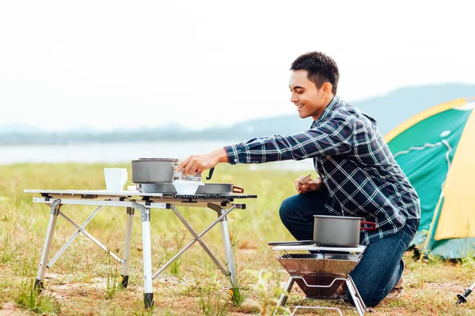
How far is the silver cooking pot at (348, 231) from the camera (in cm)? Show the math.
Opposite edges: (313, 226), (375, 229)
Real span ≈ 31.9 cm
Apparent span = √((375 − 313)² + (229 − 226)²) = 62 px
Focal length ≈ 690 px
Distance = focal length × real span ÷ apparent span = 690 × 31.9 ÷ 62 = 355.0 cm
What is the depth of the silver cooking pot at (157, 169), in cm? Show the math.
Opposite edges: (131, 164), (178, 163)
Real span ≈ 24.3 cm
Apparent span = √((178 − 131)² + (164 − 163)²) = 47 px
Distance = focal length × real span ÷ apparent span = 690 × 24.3 ÷ 47 = 356.7 cm
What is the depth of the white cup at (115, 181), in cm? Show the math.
Opposite edges: (104, 177), (127, 177)
Real span ≈ 13.1 cm
Apparent span = 127 − 104 = 23 px
Distance = focal length × real span ÷ apparent span = 690 × 13.1 ÷ 23 = 393.0 cm
